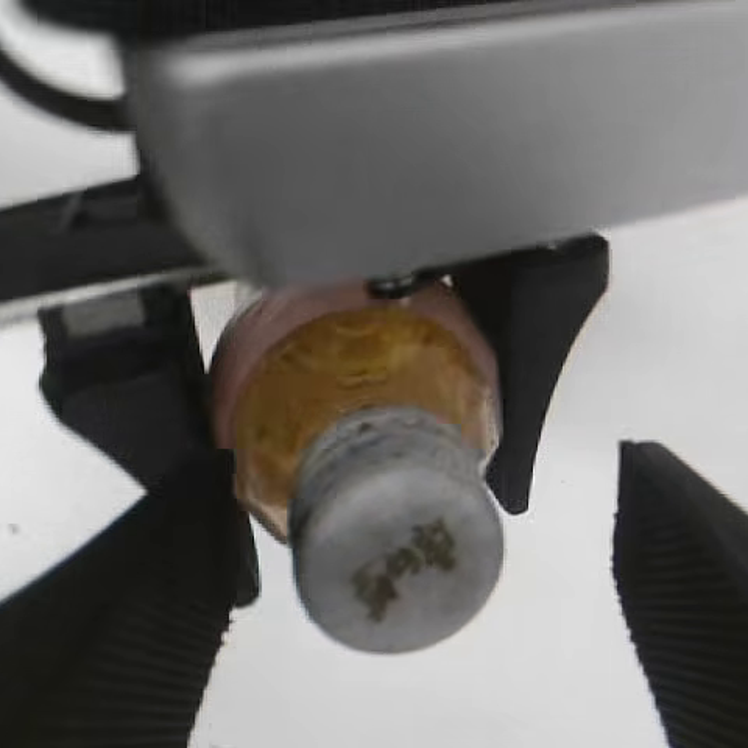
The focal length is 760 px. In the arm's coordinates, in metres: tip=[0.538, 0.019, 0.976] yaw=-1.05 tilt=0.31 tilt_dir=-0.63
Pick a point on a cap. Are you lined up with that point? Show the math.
Cap: at (393, 549)
Spot straight below the gripper: (433, 505)
Gap right in the image ≈ -0.011 m
Gap up in the image ≈ 0.004 m
Image right, in the arm's axes = (cos(yaw), sin(yaw)) = (cos(-1.05), sin(-1.05)) = (0.498, -0.867)
Image up, in the arm's axes = (-sin(yaw), cos(yaw)) = (0.867, 0.498)
Move = gap right · image right + gap up · image up = -0.011 · (0.498, -0.867) + 0.004 · (0.867, 0.498) = (-0.002, 0.012) m
Goal = tip + move = (0.538, 0.019) + (-0.002, 0.012) = (0.536, 0.031) m
Distance to move = √((-0.002)² + 0.012²) = 0.012 m
Lined up (within 0.02 m)? 0.012 < 0.02, so yes
